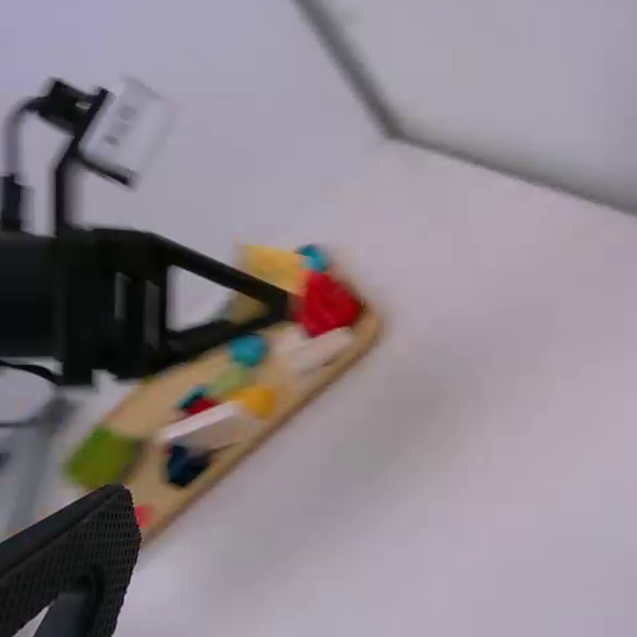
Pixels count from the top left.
Q: Along the tool's pointing axis, how far past the tip is the small yellow block at (259, 398)?
A. 257.8 cm
B. 131.7 cm
C. 67.2 cm
D. 34.3 cm
A: D.
Q: Measure the sideways offset of the small yellow block at (259, 398) from the jaws.
A. 12.1 cm to the left
B. 12.1 cm to the right
A: A.
